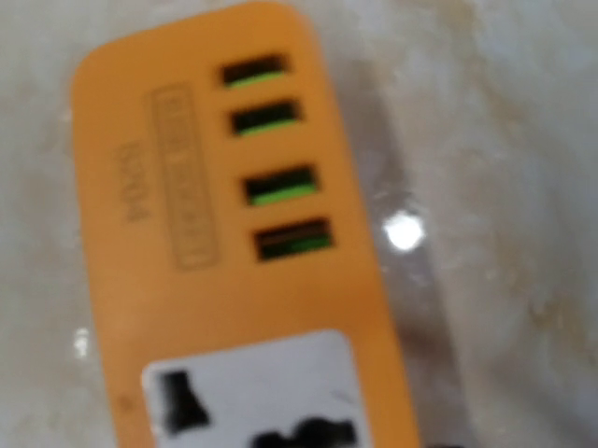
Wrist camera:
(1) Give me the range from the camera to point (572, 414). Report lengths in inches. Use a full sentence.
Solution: The z-distance from the camera to point (572, 414) is 3.7 inches.
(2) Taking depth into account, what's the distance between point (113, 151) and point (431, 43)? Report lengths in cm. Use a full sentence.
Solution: distance from point (113, 151) to point (431, 43) is roughly 8.2 centimeters
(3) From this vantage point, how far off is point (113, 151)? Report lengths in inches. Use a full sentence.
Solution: From where the picture was taken, point (113, 151) is about 3.0 inches away.
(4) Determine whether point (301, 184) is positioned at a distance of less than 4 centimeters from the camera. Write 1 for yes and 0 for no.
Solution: 0
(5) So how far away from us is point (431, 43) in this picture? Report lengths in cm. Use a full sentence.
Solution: Point (431, 43) appears at a camera distance of 11.4 centimeters.
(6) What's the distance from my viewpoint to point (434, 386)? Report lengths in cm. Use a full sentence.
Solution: From the lens, point (434, 386) is about 9.8 centimeters away.
